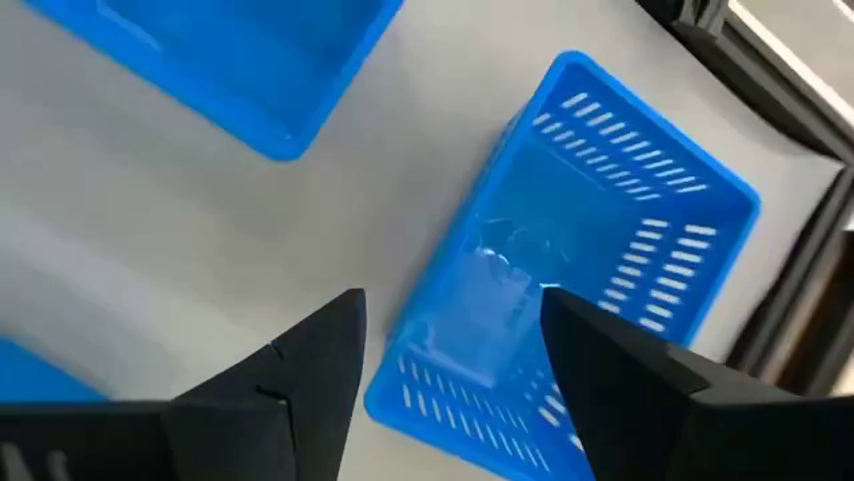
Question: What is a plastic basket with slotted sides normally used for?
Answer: Storing and carrying small items

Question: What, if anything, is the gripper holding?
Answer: The gripper doesn't appear to be holding anything.

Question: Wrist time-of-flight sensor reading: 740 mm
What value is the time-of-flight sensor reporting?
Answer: The time-of-flight sensor is reporting 740 mm.

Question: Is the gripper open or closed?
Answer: It is open

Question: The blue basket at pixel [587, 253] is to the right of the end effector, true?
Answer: yes

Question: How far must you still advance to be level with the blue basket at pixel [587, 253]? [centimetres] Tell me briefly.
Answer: Still 11.1cm.

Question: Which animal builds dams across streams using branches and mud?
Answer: The beaver

